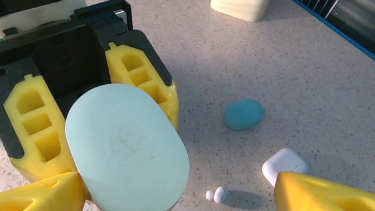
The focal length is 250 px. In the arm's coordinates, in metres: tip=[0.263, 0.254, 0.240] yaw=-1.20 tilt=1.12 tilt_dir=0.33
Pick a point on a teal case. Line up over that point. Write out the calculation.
Teal case: pixel (244, 114)
Spot straight below the gripper: (179, 184)
Offset right in the image ~ 0.113 m
Offset up in the image ~ 0.166 m
Image right, in the arm's axes = (cos(yaw), sin(yaw)) = (cos(-1.20), sin(-1.20)) = (0.362, -0.932)
Image up, in the arm's axes = (-sin(yaw), cos(yaw)) = (0.932, 0.362)
Move = offset right * image right + offset up * image up = 0.113 * (0.362, -0.932) + 0.166 * (0.932, 0.362) = (0.196, -0.045) m
Goal = tip + move = (0.263, 0.254) + (0.196, -0.045) = (0.459, 0.209) m
Distance to move = sqrt(0.196**2 + (-0.045)**2) = 0.201 m
Lined up before moving (within 0.02 m)? 0.201 >= 0.02, so no
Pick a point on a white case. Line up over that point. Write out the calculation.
White case: pixel (285, 165)
Spot straight below the gripper: (179, 184)
Offset right in the image ~ 0.157 m
Offset up in the image ~ 0.092 m
Image right, in the arm's axes = (cos(yaw), sin(yaw)) = (cos(-1.20), sin(-1.20)) = (0.362, -0.932)
Image up, in the arm's axes = (-sin(yaw), cos(yaw)) = (0.932, 0.362)
Move = offset right * image right + offset up * image up = 0.157 * (0.362, -0.932) + 0.092 * (0.932, 0.362) = (0.143, -0.113) m
Goal = tip + move = (0.263, 0.254) + (0.143, -0.113) = (0.406, 0.141) m
Distance to move = sqrt(0.143**2 + (-0.113)**2) = 0.182 m
Lined up before moving (within 0.02 m)? 0.182 >= 0.02, so no
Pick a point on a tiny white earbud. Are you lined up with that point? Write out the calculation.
Tiny white earbud: pixel (218, 195)
Spot straight below the gripper: (179, 184)
Offset right in the image ~ 0.065 m
Offset up in the image ~ 0.056 m (as if seen from straight overhead; perspective puts the point's pixel below the landing spot)
Image right, in the arm's axes = (cos(yaw), sin(yaw)) = (cos(-1.20), sin(-1.20)) = (0.362, -0.932)
Image up, in the arm's axes = (-sin(yaw), cos(yaw)) = (0.932, 0.362)
Move = offset right * image right + offset up * image up = 0.065 * (0.362, -0.932) + 0.056 * (0.932, 0.362) = (0.076, -0.040) m
Goal = tip + move = (0.263, 0.254) + (0.076, -0.040) = (0.339, 0.214) m
Distance to move = sqrt(0.076**2 + (-0.040)**2) = 0.086 m
Lined up (within 0.02 m)? 0.086 >= 0.02, so no
